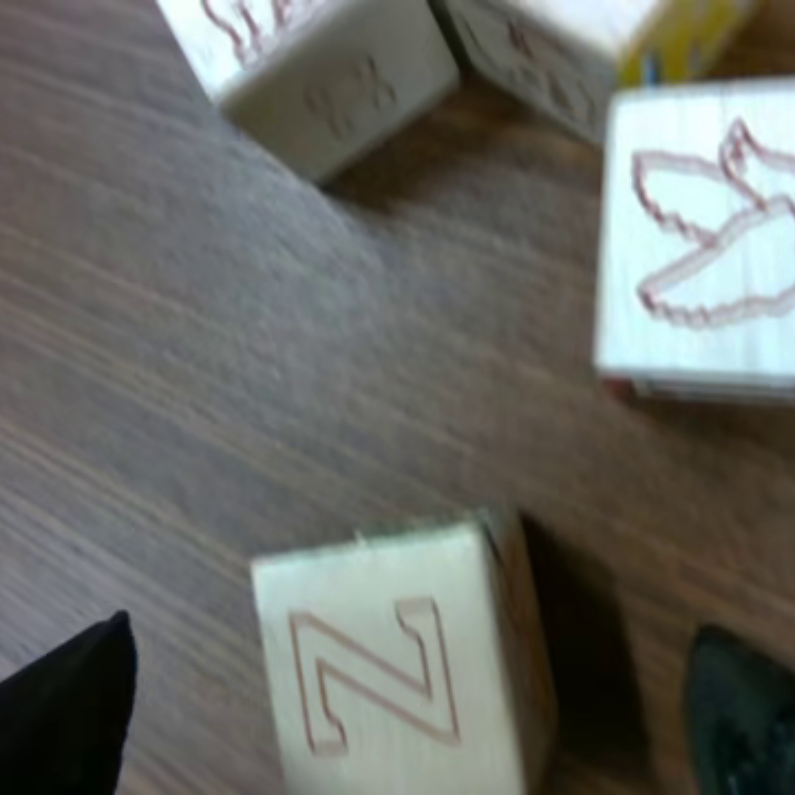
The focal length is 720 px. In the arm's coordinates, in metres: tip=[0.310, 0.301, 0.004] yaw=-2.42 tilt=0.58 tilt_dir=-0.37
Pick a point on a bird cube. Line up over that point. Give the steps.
Bird cube: at (762, 168)
Spot straight below the gripper: (409, 659)
Gap right in the picture ≈ 0.042 m
Gap up in the picture ≈ 0.056 m
Picture right, in the arm's axes = (cos(yaw), sin(yaw)) = (cos(-2.42), sin(-2.42)) = (-0.751, -0.661)
Picture up, in the arm's axes = (-sin(yaw), cos(yaw)) = (0.661, -0.751)
Move = gap right · picture right + gap up · picture up = 0.042 · (-0.751, -0.661) + 0.056 · (0.661, -0.751) = (0.005, -0.070) m
Goal = tip + move = (0.310, 0.301) + (0.005, -0.070) = (0.315, 0.231) m
Distance to move = √(0.005² + (-0.070)²) = 0.070 m
Already lined up (within 0.02 m)? 0.070 ≥ 0.02, so no
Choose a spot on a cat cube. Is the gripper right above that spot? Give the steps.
Cat cube: at (321, 69)
Spot straight below the gripper: (409, 659)
Gap right in the picture ≈ -0.010 m
Gap up in the picture ≈ 0.078 m
Picture right, in the arm's axes = (cos(yaw), sin(yaw)) = (cos(-2.42), sin(-2.42)) = (-0.751, -0.661)
Picture up, in the arm's axes = (-sin(yaw), cos(yaw)) = (0.661, -0.751)
Move = gap right · picture right + gap up · picture up = -0.010 · (-0.751, -0.661) + 0.078 · (0.661, -0.751) = (0.059, -0.052) m
Goal = tip + move = (0.310, 0.301) + (0.059, -0.052) = (0.369, 0.249) m
Distance to move = √(0.059² + (-0.052)²) = 0.079 m
Lined up (within 0.02 m)? 0.079 ≥ 0.02, so no
